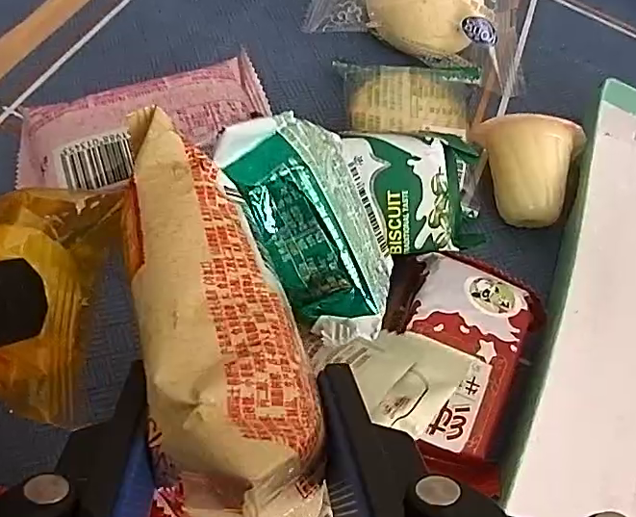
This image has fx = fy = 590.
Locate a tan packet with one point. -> (224, 315)
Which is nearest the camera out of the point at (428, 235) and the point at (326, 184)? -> point at (326, 184)
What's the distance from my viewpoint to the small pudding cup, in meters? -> 0.216
